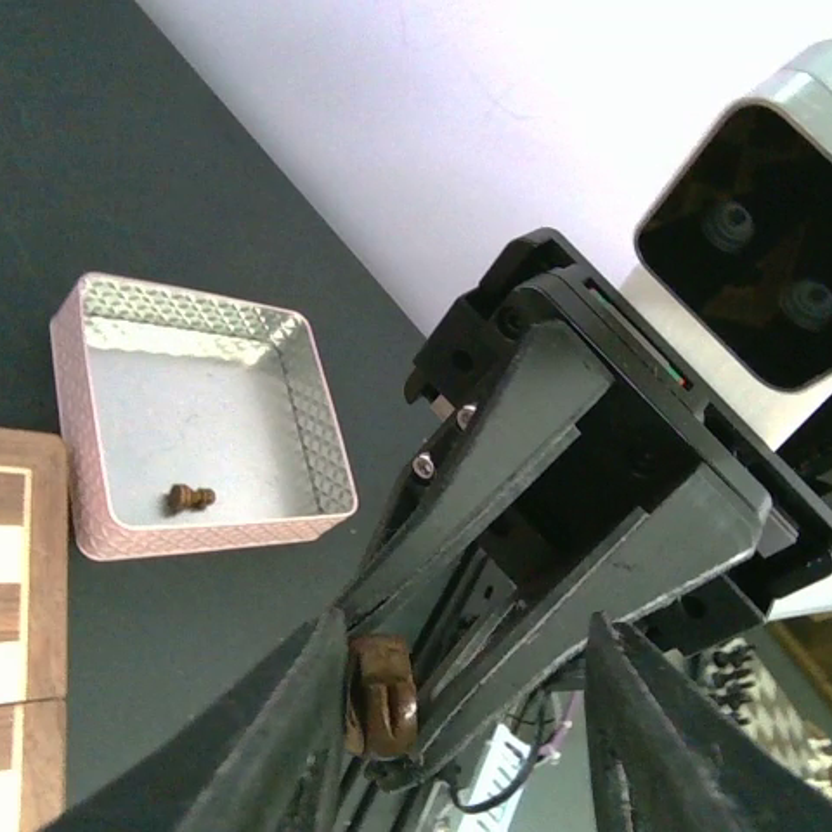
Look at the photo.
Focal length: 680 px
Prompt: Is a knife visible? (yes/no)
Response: no

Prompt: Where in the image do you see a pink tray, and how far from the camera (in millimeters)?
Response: (99, 529), 370 mm

